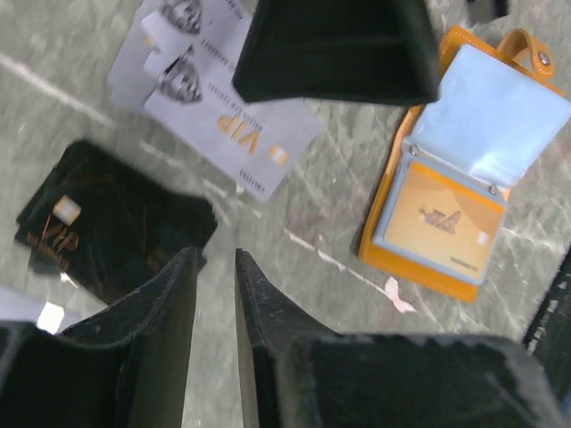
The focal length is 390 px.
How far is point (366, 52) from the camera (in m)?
0.126
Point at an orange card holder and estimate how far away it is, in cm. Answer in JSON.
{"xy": [520, 48], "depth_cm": 24.6}
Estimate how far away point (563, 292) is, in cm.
30.5
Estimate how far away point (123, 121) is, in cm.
20.8
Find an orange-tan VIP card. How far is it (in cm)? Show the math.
Pixel: (443, 214)
Edge pixels: (424, 265), (459, 178)
Apparent size = sqrt((459 - 424)**2 + (265 - 178)**2) = 94 px
True size ~ 6.2 cm
Depth = focal length * true size / apparent size = 390 * 6.2 / 94 = 25.7 cm
